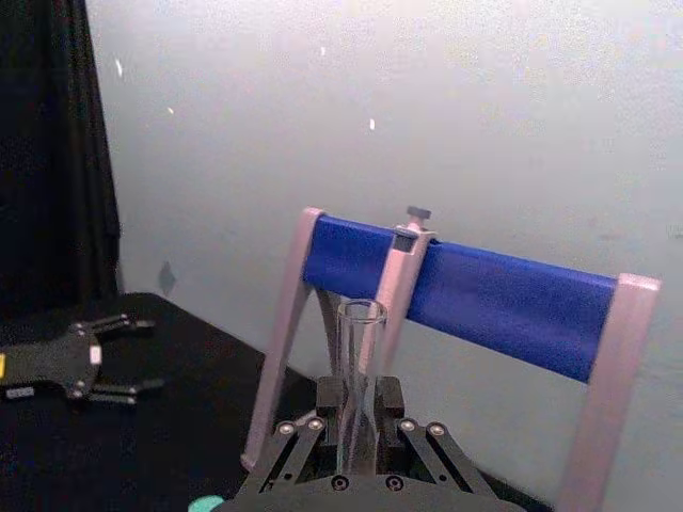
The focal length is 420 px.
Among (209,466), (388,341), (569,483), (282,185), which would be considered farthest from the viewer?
(282,185)

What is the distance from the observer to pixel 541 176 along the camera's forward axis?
37.8 centimetres

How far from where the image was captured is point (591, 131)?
348 mm

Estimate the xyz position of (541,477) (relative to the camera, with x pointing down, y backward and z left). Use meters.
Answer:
(0.226, -0.425, -0.207)

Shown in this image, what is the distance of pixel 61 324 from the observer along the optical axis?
28.49 inches

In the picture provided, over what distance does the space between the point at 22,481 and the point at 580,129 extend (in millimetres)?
606

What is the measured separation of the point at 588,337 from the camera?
26.3cm

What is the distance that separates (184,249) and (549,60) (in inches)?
25.90

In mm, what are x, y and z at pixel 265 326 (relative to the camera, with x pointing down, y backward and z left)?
(114, -677, 119)

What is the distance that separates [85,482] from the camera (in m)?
0.406

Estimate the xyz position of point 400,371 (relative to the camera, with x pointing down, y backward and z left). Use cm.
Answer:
(14.2, -51.6, -7.6)

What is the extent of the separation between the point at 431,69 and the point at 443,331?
26.6 centimetres

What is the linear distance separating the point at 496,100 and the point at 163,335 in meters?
0.615

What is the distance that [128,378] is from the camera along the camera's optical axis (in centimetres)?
58.5

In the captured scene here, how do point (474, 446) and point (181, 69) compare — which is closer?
point (474, 446)

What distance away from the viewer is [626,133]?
33.3 centimetres

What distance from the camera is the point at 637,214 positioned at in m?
0.338

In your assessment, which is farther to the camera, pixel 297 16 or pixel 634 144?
pixel 297 16

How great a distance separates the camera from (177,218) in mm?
782

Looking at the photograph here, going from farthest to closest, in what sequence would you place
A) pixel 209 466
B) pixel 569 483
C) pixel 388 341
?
pixel 209 466, pixel 388 341, pixel 569 483

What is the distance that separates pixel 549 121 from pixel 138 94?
2.391 feet

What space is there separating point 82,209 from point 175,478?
0.684m
